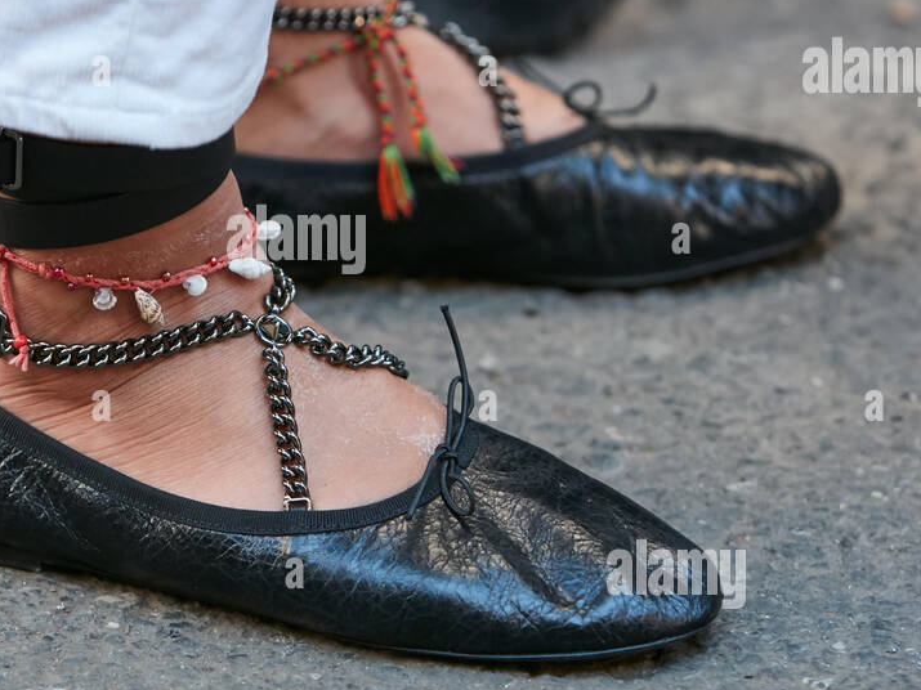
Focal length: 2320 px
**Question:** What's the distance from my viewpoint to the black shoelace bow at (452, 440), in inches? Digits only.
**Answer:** 25.0

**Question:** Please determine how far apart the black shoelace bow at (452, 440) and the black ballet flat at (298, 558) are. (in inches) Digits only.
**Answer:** 2.1

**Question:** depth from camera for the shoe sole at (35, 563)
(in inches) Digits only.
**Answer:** 25.8

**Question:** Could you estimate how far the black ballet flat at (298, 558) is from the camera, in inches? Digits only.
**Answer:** 24.4

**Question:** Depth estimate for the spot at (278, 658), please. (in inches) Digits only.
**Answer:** 24.7

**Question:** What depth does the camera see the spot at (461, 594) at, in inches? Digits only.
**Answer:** 24.0

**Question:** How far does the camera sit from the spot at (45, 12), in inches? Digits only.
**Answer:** 21.3

